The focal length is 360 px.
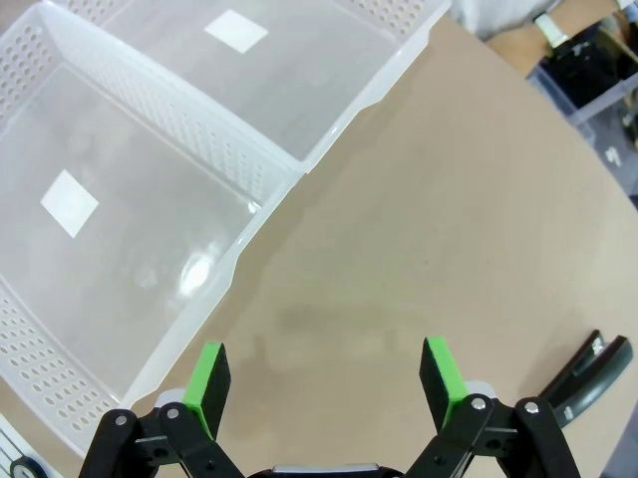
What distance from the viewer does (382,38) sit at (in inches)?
12.02

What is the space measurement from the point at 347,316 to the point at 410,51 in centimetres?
19.8

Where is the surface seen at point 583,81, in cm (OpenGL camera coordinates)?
(131.6, 82.3, -132.3)

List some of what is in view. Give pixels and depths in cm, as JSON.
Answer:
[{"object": "black stapler", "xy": [587, 369], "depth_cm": 26.1}]

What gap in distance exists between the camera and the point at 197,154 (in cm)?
25.8

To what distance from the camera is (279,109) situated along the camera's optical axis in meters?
0.278

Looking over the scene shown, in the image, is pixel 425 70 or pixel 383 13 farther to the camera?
pixel 425 70

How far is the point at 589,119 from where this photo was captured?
4.427ft

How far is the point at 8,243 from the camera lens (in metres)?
0.226

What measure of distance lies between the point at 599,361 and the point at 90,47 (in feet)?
1.695

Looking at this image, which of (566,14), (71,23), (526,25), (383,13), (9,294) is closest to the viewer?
(71,23)

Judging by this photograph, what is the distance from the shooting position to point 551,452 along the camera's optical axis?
2.68 inches

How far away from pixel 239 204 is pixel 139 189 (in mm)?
81

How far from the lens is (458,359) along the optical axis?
0.900 feet

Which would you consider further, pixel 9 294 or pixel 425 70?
pixel 425 70

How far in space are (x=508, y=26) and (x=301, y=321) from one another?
492mm

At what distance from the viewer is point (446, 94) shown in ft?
1.012

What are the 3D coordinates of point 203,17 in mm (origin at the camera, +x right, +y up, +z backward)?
(-109, 215, -280)
